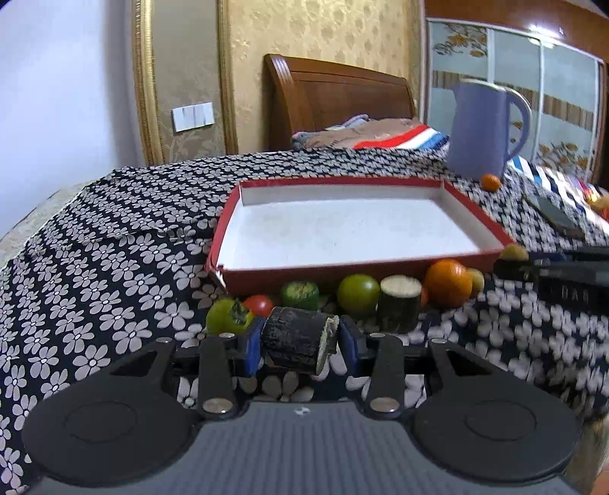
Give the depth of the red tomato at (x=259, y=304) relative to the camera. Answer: 21.6 cm
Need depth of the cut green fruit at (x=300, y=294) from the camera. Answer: 21.8 cm
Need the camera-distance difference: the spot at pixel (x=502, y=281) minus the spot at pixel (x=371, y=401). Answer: 18.8 cm
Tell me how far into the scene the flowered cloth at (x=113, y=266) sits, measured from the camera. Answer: 28.8 cm
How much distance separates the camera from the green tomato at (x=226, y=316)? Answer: 18.3 cm
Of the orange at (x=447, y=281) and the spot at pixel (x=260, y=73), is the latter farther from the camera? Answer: Yes
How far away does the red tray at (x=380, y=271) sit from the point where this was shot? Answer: 23.8 cm
